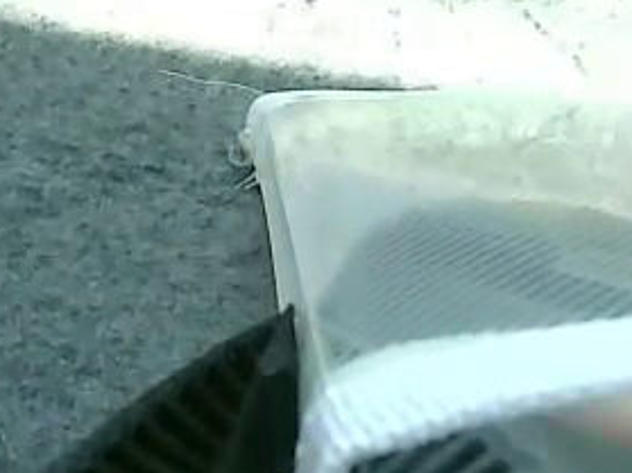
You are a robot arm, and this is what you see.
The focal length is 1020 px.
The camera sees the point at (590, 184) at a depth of 267mm.
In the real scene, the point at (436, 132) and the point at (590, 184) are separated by 43mm, point to point.
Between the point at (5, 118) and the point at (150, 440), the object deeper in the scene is the point at (5, 118).
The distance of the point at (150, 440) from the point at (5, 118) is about 204mm.
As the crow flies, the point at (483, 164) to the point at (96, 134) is 110mm.
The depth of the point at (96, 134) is 292mm.
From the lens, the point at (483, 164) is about 268mm away.
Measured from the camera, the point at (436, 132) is 276mm away.
